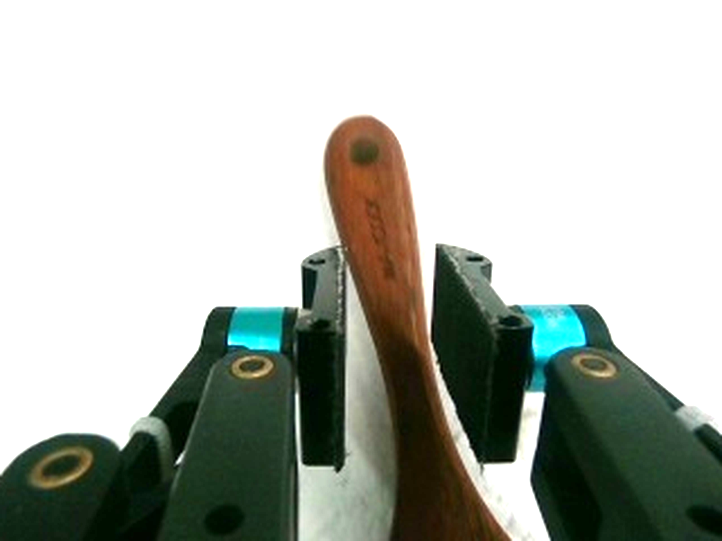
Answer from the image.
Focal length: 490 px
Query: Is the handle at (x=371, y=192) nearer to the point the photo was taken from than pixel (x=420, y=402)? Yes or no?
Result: No
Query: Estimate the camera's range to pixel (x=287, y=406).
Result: 0.059 meters
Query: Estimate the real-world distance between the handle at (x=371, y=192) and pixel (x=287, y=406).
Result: 0.074 meters
